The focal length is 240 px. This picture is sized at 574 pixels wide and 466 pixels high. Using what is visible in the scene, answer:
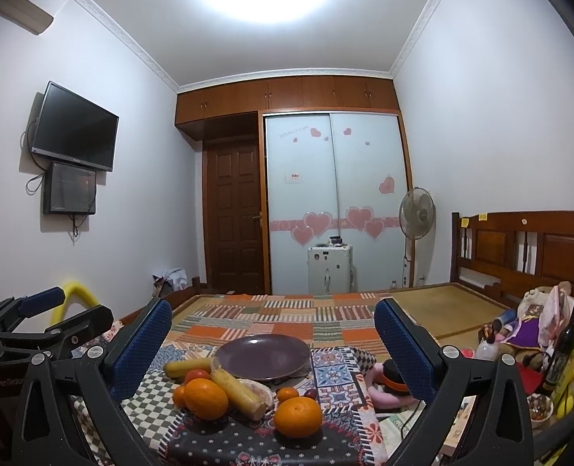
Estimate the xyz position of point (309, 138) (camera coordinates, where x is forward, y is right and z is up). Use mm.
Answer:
(2348, 241, 971)

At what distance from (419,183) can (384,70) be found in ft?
4.58

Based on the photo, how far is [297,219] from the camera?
2.39 meters

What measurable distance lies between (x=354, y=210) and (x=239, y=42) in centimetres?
201.4

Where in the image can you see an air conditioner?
(22, 14)

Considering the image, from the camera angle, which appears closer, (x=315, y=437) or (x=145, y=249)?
(x=315, y=437)

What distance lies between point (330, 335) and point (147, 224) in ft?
6.02

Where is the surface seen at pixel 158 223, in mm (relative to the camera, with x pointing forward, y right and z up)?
(2138, -1263, 96)

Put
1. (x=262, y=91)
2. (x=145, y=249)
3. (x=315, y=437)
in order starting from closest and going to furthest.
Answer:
(x=315, y=437) → (x=145, y=249) → (x=262, y=91)

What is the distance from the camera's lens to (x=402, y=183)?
7.461 feet

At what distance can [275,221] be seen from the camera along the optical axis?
2.41 metres

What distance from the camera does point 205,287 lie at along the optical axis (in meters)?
3.06

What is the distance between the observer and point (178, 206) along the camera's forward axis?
2.57 m

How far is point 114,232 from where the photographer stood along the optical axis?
1.47 metres

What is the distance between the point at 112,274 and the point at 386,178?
2.62 metres

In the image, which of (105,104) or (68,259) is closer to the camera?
(68,259)

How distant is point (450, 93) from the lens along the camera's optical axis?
1250mm

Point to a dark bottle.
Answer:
[561, 349]

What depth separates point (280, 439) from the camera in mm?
228
